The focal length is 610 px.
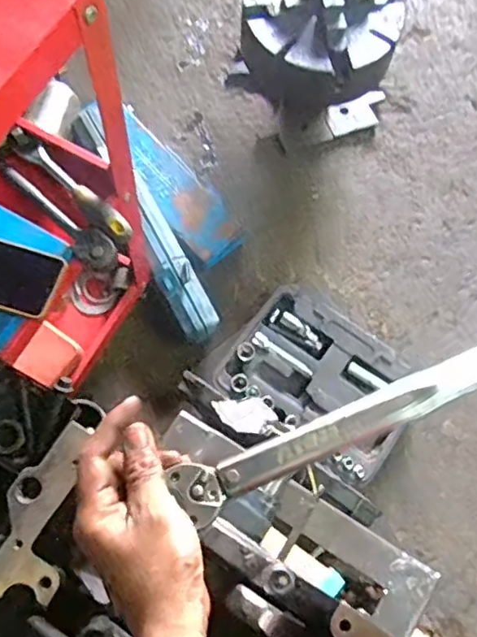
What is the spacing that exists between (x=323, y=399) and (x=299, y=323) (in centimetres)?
14.9

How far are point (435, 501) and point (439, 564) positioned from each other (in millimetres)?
110

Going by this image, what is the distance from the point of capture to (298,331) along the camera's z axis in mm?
1139

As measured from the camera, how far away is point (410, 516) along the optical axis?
1115 millimetres

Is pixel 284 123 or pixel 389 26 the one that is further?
pixel 284 123

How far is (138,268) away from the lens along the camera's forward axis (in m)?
1.091

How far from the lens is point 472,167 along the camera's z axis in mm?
1365

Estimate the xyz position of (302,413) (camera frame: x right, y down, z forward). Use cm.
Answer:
(11.5, 17.1, 108.6)

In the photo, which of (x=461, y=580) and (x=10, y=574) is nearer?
(x=10, y=574)

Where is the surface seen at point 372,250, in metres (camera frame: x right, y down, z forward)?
(0.278, -0.140, 1.270)

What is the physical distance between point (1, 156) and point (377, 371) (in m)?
0.718

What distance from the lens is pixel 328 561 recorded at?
73.9cm

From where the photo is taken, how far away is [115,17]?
4.624ft

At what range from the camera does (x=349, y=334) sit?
1.133 meters

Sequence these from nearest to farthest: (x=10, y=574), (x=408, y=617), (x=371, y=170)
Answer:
1. (x=10, y=574)
2. (x=408, y=617)
3. (x=371, y=170)

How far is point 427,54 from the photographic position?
4.778ft

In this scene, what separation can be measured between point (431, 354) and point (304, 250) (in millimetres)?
326

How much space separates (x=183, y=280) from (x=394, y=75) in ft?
2.476

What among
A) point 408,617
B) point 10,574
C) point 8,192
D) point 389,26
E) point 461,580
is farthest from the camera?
point 389,26

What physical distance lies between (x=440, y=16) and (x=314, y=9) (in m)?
0.542

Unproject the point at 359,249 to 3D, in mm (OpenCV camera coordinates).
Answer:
(251, -142, 1267)

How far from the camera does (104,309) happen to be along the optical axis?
1.124 m
